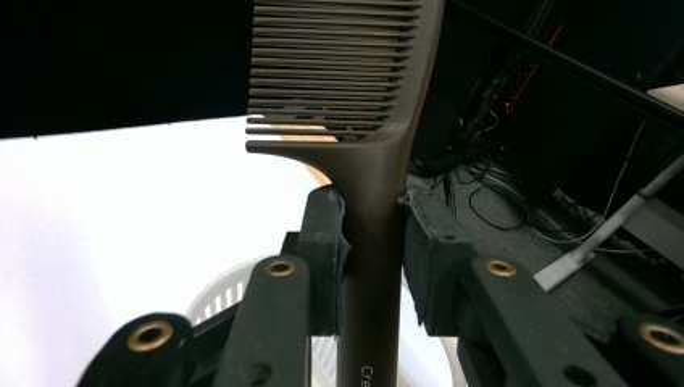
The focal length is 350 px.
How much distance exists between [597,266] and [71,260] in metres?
1.75

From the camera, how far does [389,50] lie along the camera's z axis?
0.08 metres

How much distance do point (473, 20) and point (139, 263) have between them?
96.0 cm

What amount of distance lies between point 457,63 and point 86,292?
1.40 metres

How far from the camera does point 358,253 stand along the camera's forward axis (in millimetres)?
92

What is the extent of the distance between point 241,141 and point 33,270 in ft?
0.78

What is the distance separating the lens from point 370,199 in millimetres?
89

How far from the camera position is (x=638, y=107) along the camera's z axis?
0.72m

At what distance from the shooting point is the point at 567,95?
1360 mm

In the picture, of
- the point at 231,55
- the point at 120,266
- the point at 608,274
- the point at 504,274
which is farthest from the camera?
the point at 608,274

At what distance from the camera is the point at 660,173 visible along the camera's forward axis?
3.649 feet

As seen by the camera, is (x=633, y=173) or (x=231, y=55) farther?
(x=633, y=173)

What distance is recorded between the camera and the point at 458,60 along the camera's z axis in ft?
4.42

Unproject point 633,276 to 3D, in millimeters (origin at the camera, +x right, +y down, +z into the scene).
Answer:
(1218, 349, 1452)

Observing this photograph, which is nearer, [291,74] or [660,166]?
[291,74]

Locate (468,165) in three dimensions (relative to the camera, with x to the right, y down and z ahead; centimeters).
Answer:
(64.6, -14.1, 178.0)

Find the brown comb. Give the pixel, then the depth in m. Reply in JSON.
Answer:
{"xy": [367, 121], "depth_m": 0.084}

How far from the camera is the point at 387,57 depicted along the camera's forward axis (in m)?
0.08
